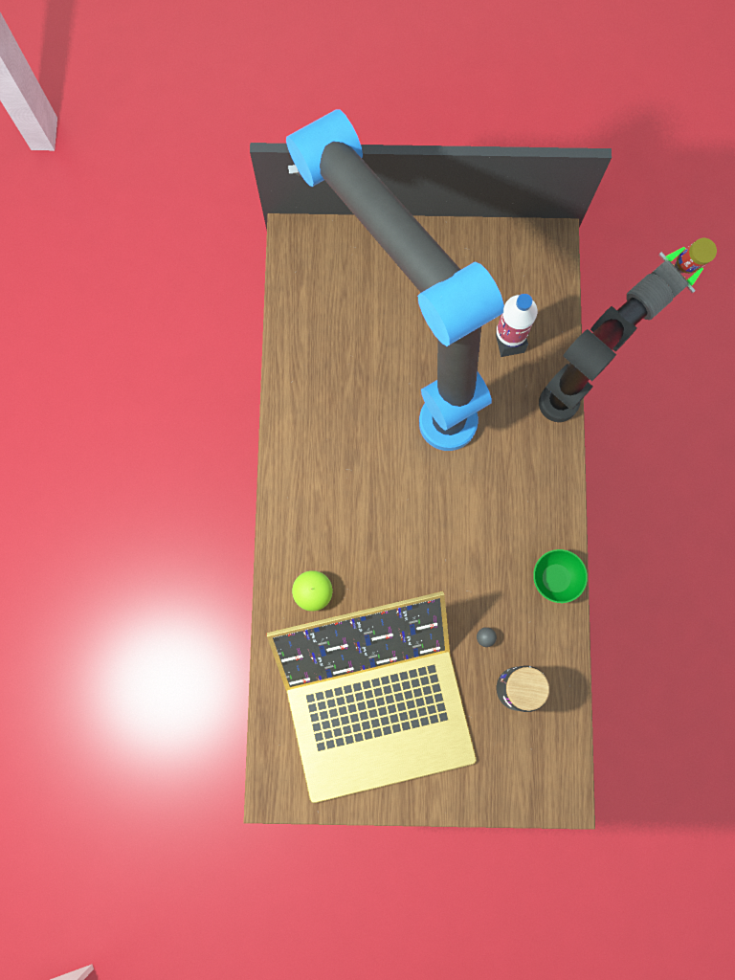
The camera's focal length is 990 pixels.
Along the viewing direction, how far away is the laptop seen at [373, 697]? Reply in plain English.
I'd estimate 195 centimeters.

How far does the spot at [420, 913] lie from the point of view of this shot? Reply in plain English.
Looks like 272 centimeters.

Pick the nearer of the jar seen at [523, 688] and the spot at [240, 747]. Reply in plain English.
The jar seen at [523, 688] is closer to the camera.

need distance the bowl seen at [560, 576] to the jar seen at [523, 688]
Reply in plain English.
About 28 centimeters.

From where this photo was taken, how far away is the bottle seen at [517, 320]? Reply in plain English.
Roughly 191 centimeters from the viewpoint.

From the camera, how far is the bowl seen at [560, 576]? Reply in plain English.
Its depth is about 201 centimeters.

Tell me how far into the scene the spot at [179, 418] sits, measured from the camera. Reply in plain English.
Close to 300 centimeters.

